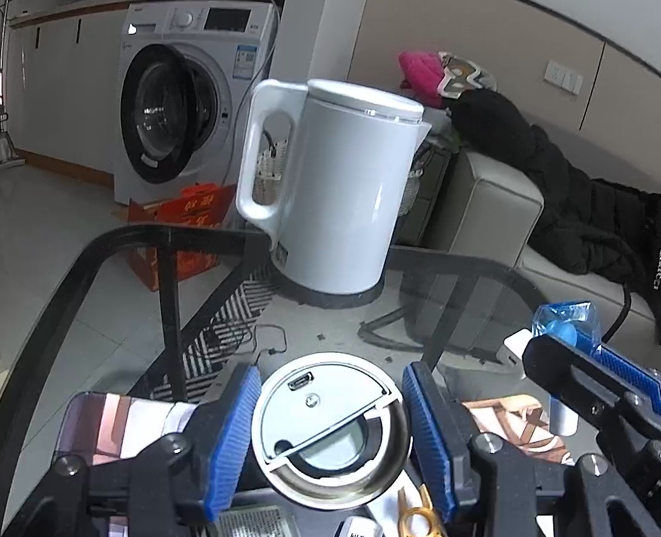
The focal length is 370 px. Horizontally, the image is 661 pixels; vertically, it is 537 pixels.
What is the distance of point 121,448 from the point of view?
0.209 m

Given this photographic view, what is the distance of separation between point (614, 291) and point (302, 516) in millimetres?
1087

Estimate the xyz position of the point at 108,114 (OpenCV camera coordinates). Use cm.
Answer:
(-95.9, -66.9, 130.3)

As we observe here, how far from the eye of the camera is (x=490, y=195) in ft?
2.581

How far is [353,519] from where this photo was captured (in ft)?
0.630

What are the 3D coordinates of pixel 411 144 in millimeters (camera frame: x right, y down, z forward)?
(87, -133, 376)

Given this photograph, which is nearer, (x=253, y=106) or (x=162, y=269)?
(x=253, y=106)

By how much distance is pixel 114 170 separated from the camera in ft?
4.202

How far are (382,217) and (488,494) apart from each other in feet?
1.206

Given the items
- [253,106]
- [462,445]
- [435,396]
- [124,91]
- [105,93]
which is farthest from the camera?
[105,93]

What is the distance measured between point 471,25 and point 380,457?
5.366 feet

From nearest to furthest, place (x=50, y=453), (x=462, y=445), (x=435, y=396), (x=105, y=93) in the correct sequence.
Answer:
(x=462, y=445) < (x=435, y=396) < (x=50, y=453) < (x=105, y=93)

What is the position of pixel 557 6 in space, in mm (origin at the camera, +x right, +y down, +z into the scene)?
(958, -1120, 1061)

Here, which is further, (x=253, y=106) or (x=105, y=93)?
(x=105, y=93)

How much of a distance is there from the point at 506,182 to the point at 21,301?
1.365 metres

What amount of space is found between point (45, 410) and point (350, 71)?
5.199 ft

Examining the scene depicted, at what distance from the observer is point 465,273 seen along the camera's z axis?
55.3 centimetres

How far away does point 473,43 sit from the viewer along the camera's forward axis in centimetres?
124.7

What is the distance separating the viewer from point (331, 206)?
38.9 centimetres

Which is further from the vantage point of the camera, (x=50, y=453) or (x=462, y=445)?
(x=50, y=453)

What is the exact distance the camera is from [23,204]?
122.2 centimetres

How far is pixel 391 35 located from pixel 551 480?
1638mm

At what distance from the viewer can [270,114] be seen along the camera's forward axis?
1.206ft
